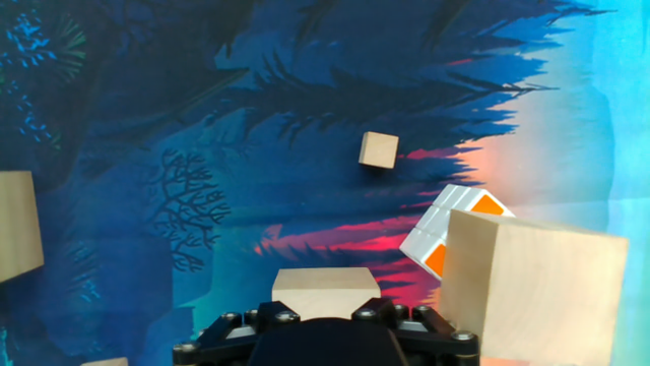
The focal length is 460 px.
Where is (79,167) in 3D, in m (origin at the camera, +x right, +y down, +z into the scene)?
(-0.159, -0.014, 0.293)

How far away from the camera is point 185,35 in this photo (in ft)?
0.960

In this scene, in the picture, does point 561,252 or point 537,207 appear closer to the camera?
point 561,252

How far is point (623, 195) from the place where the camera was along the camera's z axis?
0.321m

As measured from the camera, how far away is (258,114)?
0.981 feet

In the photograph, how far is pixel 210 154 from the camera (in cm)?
29.8

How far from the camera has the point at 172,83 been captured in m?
0.294

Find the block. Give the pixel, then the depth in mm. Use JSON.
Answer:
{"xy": [325, 293], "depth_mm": 243}

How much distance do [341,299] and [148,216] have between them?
142 mm

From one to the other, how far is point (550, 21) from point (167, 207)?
28.3 cm

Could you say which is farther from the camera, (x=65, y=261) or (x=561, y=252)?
(x=65, y=261)

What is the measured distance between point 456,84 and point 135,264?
0.242m

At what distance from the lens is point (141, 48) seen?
291 mm

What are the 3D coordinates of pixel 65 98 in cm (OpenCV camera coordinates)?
(-16.6, -5.7, 29.0)

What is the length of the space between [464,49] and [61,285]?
1.001 feet

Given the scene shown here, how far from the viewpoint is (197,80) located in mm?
295

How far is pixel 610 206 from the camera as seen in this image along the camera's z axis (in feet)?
1.052

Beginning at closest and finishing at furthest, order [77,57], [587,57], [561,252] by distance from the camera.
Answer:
[561,252] < [77,57] < [587,57]
